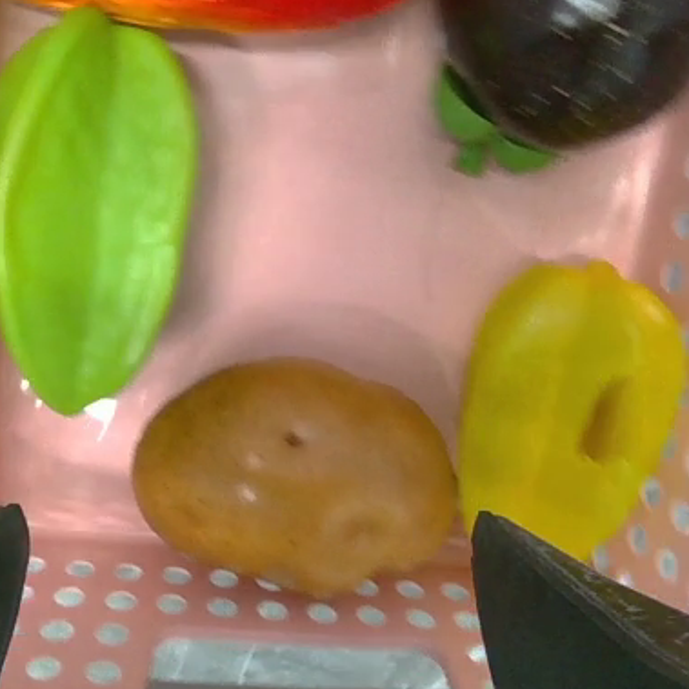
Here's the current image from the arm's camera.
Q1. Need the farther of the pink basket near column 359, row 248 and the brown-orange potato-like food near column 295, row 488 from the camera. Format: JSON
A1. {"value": "pink basket"}

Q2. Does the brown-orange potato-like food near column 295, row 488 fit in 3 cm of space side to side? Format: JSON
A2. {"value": false}

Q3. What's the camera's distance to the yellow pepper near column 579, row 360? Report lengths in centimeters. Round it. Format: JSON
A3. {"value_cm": 20}

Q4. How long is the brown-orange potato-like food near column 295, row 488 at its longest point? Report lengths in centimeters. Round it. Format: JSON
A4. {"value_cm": 9}

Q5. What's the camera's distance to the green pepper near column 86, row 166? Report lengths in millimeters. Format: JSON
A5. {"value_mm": 182}

